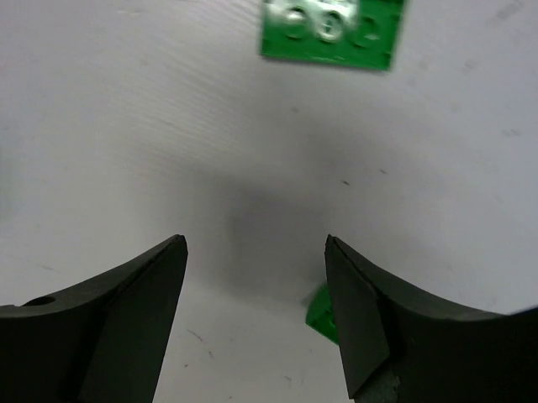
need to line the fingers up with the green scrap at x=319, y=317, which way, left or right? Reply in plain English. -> Right, that's it.
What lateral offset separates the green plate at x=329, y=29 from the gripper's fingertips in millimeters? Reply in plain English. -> 34 millimetres right to line up with the green plate at x=329, y=29.
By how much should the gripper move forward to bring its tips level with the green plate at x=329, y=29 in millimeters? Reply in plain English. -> 77 millimetres more.
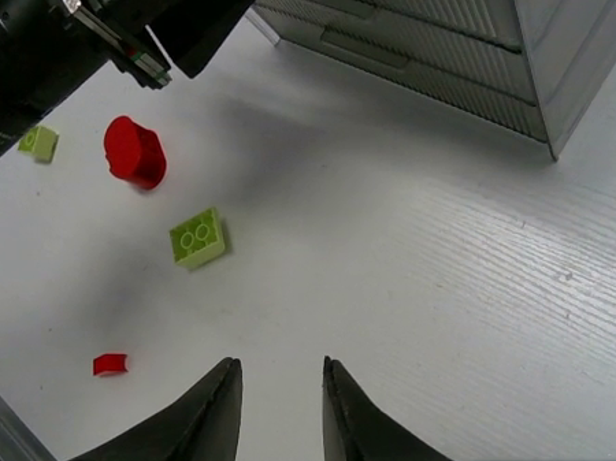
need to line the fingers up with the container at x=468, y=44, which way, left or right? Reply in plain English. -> Right, that's it.
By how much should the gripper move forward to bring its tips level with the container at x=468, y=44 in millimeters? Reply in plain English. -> 173 millimetres more.
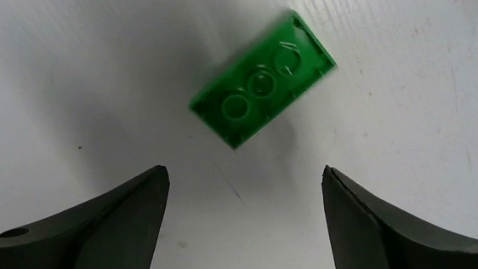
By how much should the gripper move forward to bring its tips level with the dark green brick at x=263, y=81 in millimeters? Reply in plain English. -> 38 millimetres more.
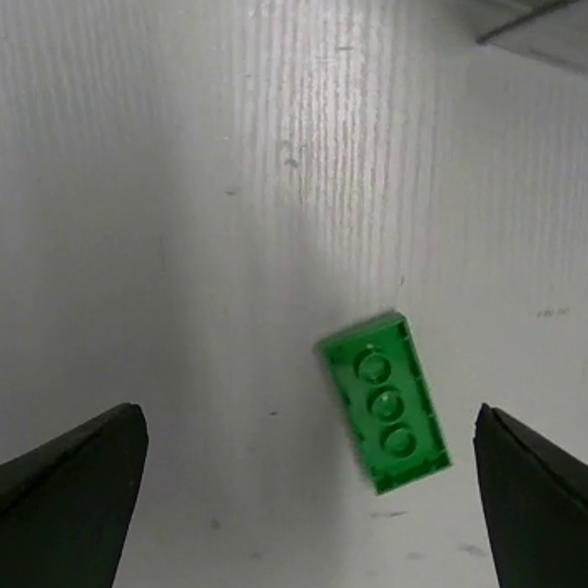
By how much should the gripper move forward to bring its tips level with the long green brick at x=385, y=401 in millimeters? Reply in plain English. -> 58 millimetres more.
